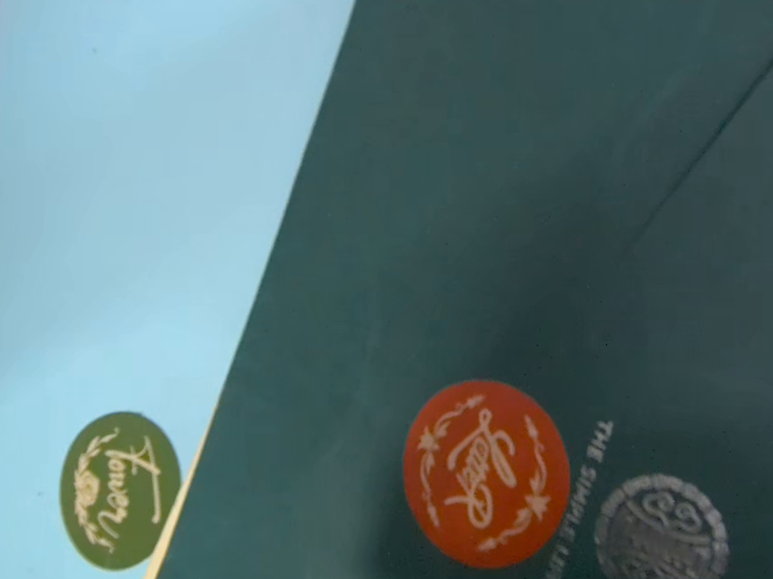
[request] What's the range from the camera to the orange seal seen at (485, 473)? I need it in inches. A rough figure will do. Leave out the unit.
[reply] 4
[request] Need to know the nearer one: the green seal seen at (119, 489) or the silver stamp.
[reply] silver stamp
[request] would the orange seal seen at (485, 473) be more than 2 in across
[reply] no
